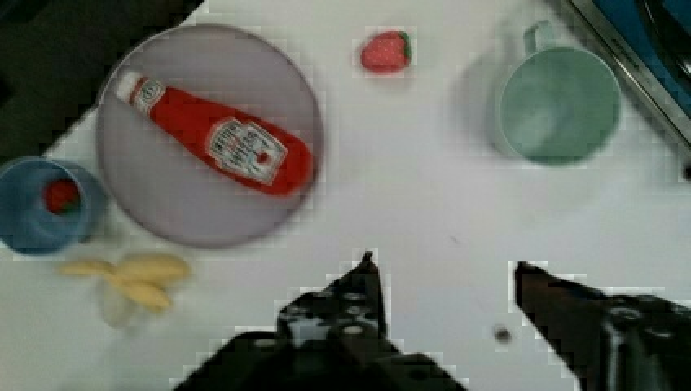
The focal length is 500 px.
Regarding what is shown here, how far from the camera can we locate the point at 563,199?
62.9 cm

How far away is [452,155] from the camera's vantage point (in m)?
0.63

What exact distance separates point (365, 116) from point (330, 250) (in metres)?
0.17

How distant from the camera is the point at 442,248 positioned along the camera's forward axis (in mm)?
630

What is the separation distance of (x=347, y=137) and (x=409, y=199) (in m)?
0.11

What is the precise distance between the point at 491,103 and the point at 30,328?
0.65m

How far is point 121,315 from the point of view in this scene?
642mm

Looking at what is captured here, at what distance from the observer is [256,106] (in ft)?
2.05

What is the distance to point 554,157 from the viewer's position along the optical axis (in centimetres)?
58.9

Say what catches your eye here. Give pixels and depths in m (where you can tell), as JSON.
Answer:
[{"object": "strawberry", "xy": [385, 51], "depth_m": 0.603}, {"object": "teal mug", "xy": [559, 101]}, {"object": "peeled banana", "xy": [134, 274]}, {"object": "blue bowl", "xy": [33, 209]}]

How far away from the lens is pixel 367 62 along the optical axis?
61.6 cm

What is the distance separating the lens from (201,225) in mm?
631

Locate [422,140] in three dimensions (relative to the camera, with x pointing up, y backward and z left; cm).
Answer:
(6.2, -63.1, -8.8)

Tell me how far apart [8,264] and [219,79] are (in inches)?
14.09

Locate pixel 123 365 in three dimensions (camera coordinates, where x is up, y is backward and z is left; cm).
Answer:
(-22.2, -63.7, 29.0)
